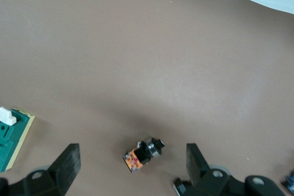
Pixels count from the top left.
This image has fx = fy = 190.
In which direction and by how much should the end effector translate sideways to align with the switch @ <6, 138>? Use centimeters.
25.2 centimeters left
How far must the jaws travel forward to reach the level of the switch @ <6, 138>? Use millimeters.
194 millimeters
